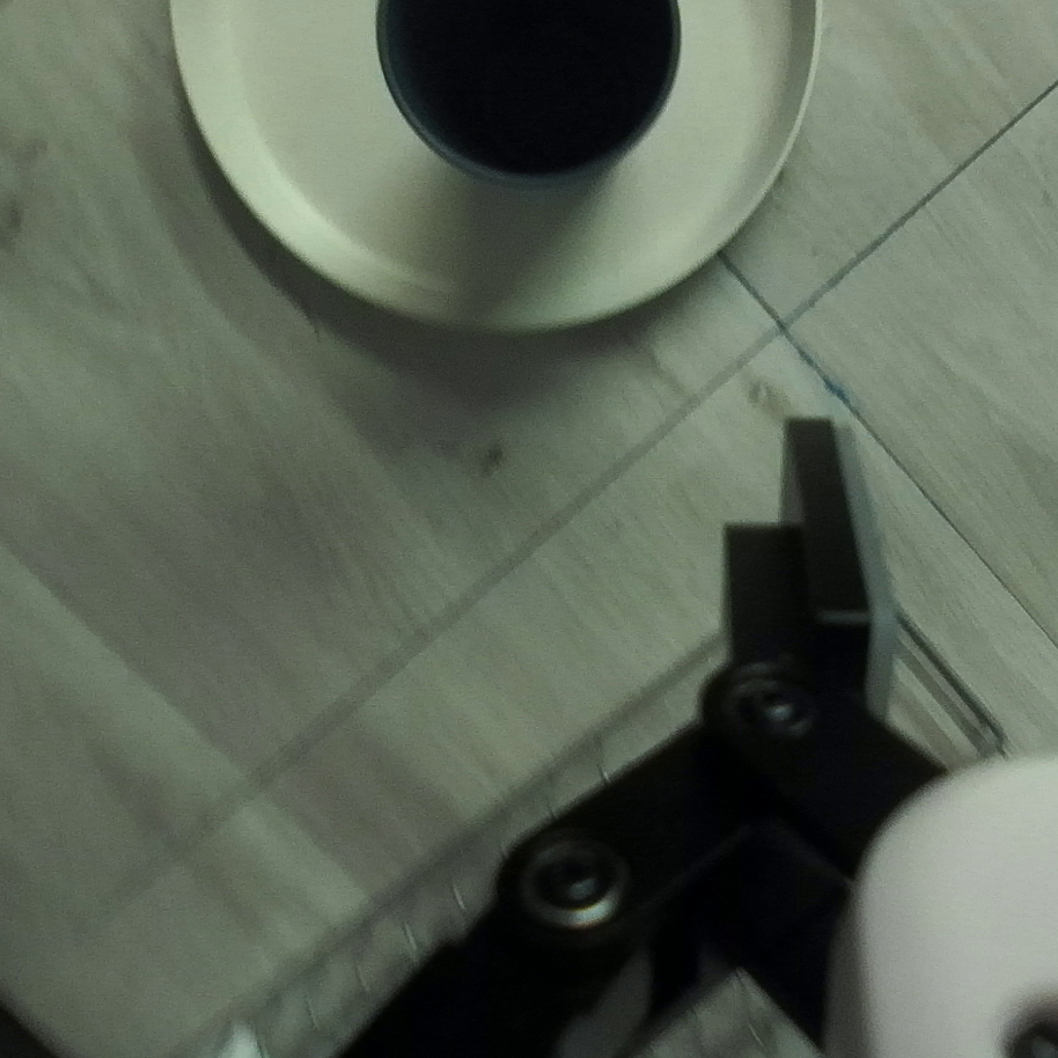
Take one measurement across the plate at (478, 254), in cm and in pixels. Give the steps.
Real size ≈ 24.7 cm
Opposite edges: (186, 92), (807, 92)
Size in pixels = 807 - 186 = 621 px
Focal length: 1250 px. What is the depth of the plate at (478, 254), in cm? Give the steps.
Depth = focal length × real size / size in pixels = 1250 × 24.7 / 621 = 49.7 cm
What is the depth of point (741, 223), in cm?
50.8
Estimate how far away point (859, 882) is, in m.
0.08
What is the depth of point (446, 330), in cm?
53.0
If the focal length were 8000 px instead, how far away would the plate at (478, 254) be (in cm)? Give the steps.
Depth = focal length × real size / size in pixels = 8000 × 24.7 / 621 = 318.2 cm
